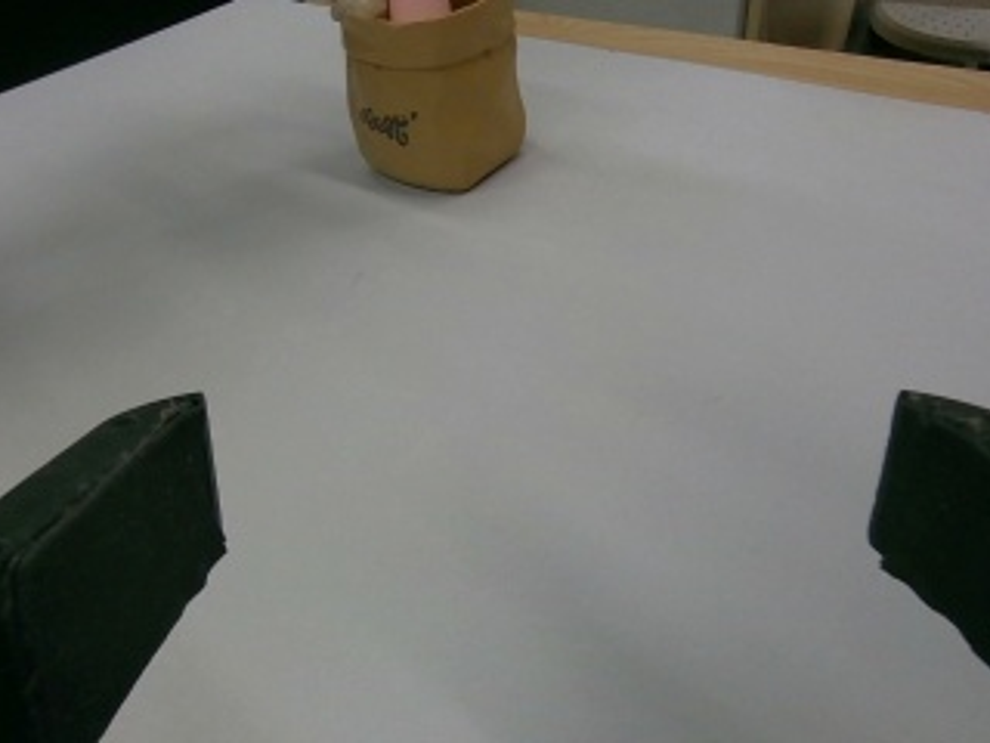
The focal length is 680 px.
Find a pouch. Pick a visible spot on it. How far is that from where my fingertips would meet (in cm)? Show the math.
Where the fingertips would meet: pixel (534, 410), depth ≈ 11.2 cm
Pouch: pixel (434, 100), depth ≈ 28.2 cm
Forward = object depth − fingertip depth = 28.2 − 11.2 = 17.0 cm
Right of the fingertips ≈ -2.8 cm
Down from the fingertips ≈ -12.0 cm
Total distance = √(forward² + right² + down²) = √(17.0² + (-2.8)² + (-12.0)²) = 21.0 cm
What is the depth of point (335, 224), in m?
0.308
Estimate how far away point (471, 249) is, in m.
0.278
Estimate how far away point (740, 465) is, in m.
0.184
